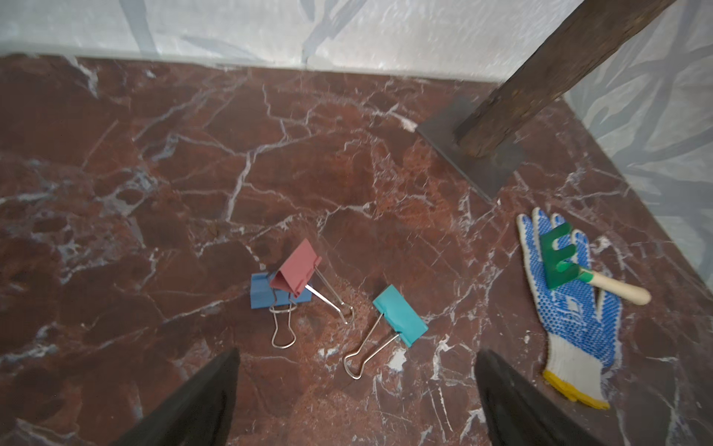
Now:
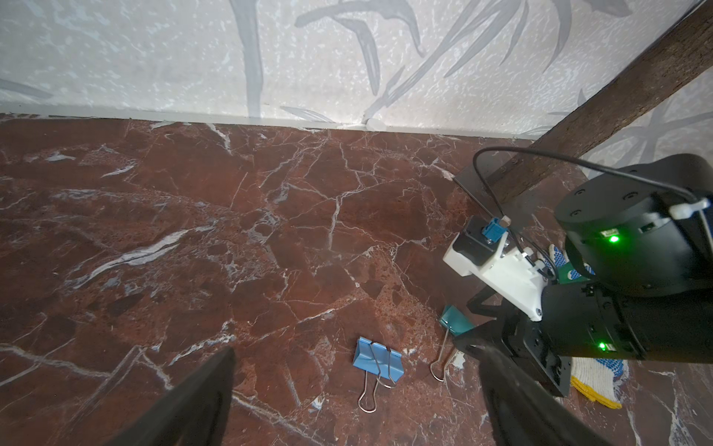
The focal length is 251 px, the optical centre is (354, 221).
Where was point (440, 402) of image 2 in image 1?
[365, 419]
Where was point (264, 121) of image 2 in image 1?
[163, 58]
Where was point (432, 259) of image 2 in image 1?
[375, 230]
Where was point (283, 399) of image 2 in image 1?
[121, 433]
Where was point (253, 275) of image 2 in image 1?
[102, 259]
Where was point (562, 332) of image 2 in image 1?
moved
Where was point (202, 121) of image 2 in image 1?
[59, 54]
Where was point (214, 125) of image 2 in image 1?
[76, 58]
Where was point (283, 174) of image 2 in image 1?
[172, 123]
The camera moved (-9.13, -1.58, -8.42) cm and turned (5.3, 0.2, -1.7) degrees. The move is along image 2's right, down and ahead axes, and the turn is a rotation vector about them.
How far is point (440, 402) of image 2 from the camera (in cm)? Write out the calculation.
Same point in image 1: (365, 419)
Lens distortion: small, but non-square pixels can throw off triangulation
Estimated depth ≈ 27.4 cm
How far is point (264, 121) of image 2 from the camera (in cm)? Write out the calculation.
Same point in image 1: (163, 58)
Lens distortion: small, but non-square pixels can throw off triangulation
Estimated depth ≈ 41.8 cm
